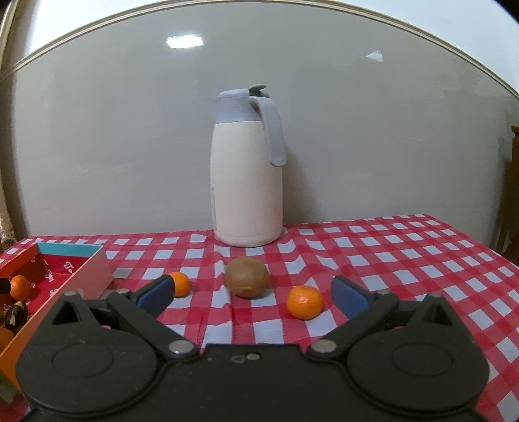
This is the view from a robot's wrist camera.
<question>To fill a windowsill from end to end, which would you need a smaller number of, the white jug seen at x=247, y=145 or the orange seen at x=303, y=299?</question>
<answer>the white jug</answer>
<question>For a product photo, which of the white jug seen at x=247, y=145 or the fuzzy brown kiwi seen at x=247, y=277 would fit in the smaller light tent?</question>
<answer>the fuzzy brown kiwi</answer>
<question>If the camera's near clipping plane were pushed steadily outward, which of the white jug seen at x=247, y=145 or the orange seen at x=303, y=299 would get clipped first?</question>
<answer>the orange</answer>
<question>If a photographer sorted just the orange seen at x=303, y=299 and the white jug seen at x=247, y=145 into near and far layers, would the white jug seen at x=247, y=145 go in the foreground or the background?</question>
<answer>the background</answer>
